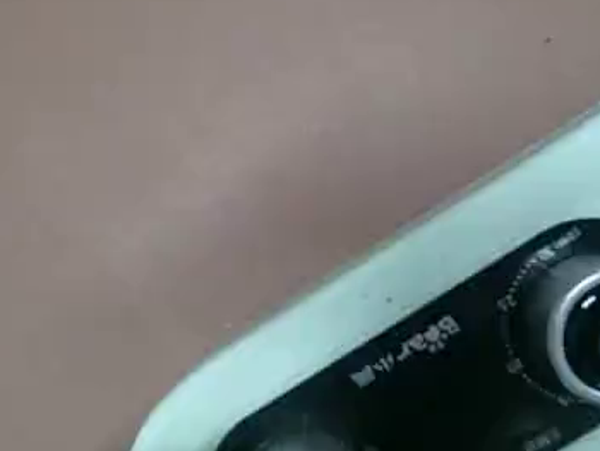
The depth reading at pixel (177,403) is 0.168 metres.
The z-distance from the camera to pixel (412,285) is 0.164 metres.
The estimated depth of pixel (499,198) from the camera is 0.163 metres.
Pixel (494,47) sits 0.216 metres from the camera.
